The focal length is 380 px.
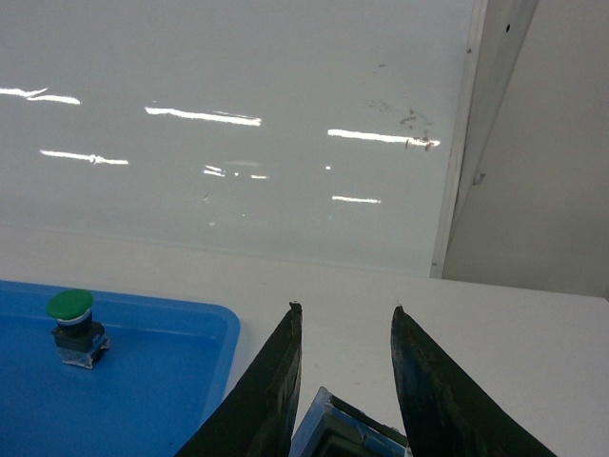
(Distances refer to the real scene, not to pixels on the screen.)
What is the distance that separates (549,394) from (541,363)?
4.6 centimetres

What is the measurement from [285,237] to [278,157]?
121 mm

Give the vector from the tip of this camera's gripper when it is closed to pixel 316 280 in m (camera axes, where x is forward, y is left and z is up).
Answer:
(0.447, 0.001, -0.034)

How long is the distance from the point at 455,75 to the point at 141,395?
0.562m

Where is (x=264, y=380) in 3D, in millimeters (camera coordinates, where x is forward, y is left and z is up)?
(74, 9, -27)

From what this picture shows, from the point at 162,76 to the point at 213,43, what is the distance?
87 millimetres

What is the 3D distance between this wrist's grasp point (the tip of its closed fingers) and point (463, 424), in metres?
0.041

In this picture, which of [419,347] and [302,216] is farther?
[302,216]

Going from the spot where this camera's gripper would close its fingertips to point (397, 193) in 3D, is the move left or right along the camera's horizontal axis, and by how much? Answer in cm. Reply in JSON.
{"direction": "right", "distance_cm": 12.1}

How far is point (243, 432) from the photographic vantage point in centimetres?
6.3

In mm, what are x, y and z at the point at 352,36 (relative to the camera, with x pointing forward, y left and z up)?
(534, -58, 285)

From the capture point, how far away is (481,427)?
0.212ft

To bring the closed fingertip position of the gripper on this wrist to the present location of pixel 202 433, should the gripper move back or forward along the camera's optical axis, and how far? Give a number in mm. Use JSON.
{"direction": "back", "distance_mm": 39}

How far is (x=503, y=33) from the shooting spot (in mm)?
478

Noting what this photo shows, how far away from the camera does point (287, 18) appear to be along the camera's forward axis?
526 mm

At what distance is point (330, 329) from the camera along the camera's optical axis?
470mm

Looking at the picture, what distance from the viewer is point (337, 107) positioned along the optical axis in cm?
55.4

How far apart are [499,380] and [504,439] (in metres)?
0.439

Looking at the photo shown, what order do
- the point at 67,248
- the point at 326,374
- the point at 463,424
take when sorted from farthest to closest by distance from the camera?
1. the point at 67,248
2. the point at 326,374
3. the point at 463,424

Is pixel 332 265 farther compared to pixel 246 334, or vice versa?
pixel 332 265

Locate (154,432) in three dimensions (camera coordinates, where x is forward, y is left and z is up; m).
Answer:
(0.339, 0.137, -0.169)

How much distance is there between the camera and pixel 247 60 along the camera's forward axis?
53.7cm

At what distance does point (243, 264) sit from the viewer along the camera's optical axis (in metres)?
0.559

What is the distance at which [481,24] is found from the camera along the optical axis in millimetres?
532

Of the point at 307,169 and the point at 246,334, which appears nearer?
the point at 246,334

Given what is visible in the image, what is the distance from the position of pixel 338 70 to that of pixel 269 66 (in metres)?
0.097

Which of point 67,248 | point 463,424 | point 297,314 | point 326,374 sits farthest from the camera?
point 67,248
